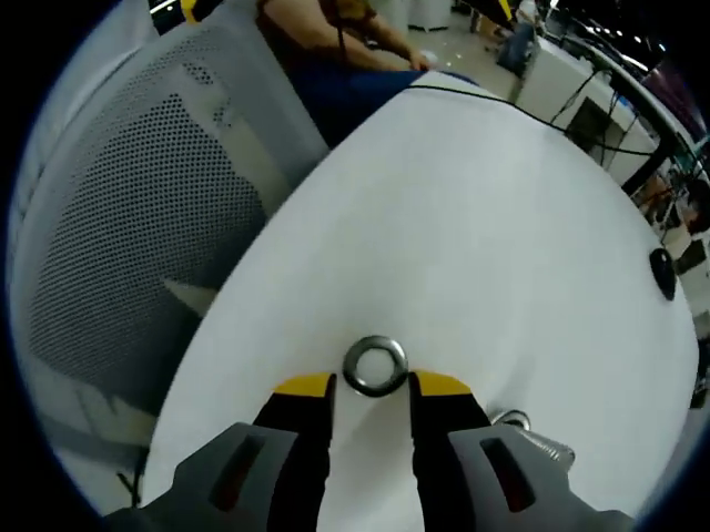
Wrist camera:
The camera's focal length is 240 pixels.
Which one is more in the foreground, pixel <546, 303> or pixel <284, 166>? pixel <546, 303>
How far into the scene is pixel <301, 212>, counting from the camera? Roughly is fine. 16cm
Which has the lower depth value, pixel <438, 386> or pixel <509, 268>? pixel <438, 386>
Along the viewing direction, how far away is pixel <450, 92>? Roughly is fine. 22cm
